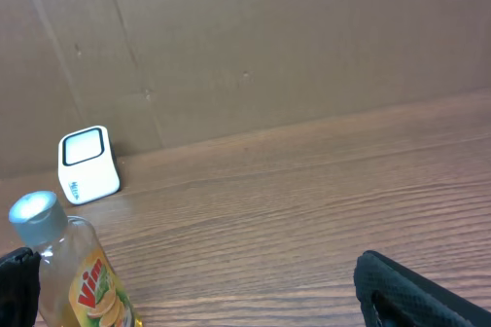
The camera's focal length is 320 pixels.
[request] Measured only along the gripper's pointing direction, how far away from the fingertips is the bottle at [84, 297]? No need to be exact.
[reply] Roughly 3 in
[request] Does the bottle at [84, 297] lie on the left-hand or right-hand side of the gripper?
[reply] Left
